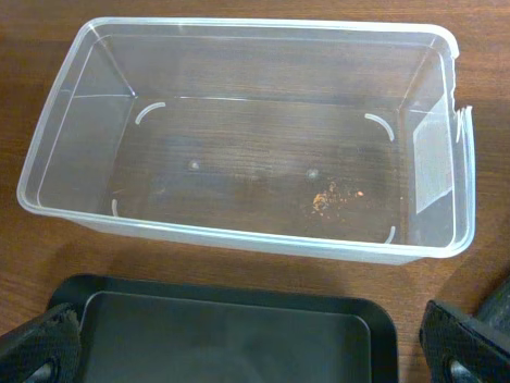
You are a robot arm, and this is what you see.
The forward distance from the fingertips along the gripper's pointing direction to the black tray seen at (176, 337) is 14.5 centimeters.
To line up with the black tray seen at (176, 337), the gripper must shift left.
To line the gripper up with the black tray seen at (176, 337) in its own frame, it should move 6.5 centimeters left and 16.7 centimeters down.
